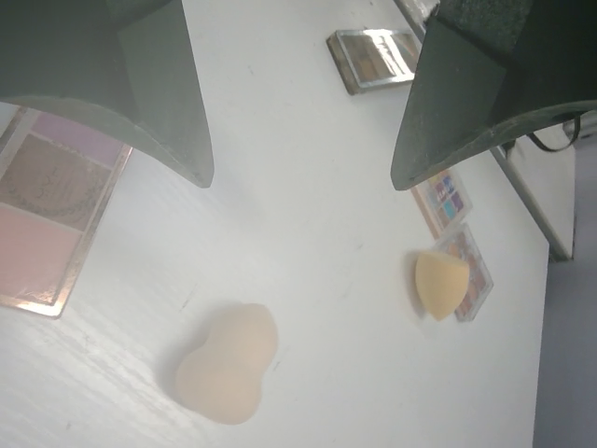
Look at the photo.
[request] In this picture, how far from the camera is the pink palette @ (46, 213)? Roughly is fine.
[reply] 15 centimetres
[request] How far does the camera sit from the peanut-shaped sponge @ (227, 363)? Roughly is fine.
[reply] 15 centimetres
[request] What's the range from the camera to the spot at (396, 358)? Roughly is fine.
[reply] 26 centimetres
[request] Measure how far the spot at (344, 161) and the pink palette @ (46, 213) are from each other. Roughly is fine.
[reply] 20 centimetres
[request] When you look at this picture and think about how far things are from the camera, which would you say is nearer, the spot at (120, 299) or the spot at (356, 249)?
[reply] the spot at (120, 299)
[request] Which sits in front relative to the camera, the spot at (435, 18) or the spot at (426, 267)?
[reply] the spot at (435, 18)
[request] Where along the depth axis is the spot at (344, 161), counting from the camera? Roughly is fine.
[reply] 28 centimetres
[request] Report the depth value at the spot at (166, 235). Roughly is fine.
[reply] 18 centimetres
